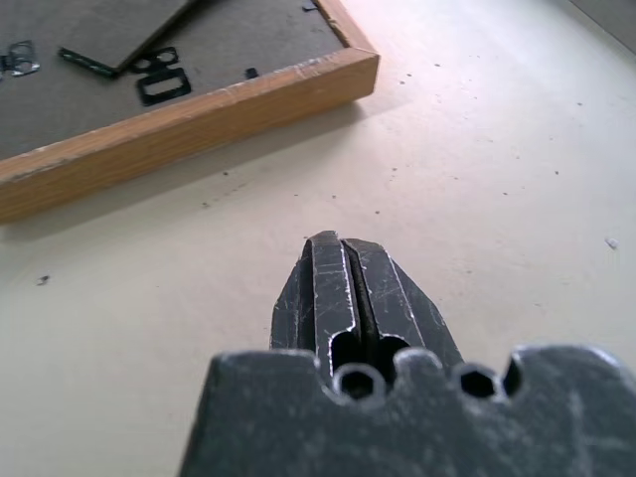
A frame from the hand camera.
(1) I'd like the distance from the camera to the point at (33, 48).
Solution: 0.160 m
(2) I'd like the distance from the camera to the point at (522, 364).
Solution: 0.053 m
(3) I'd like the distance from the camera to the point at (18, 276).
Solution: 0.137 m
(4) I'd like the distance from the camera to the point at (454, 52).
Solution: 0.194 m
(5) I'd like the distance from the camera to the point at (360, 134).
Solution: 0.168 m
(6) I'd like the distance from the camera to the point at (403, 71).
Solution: 0.187 m
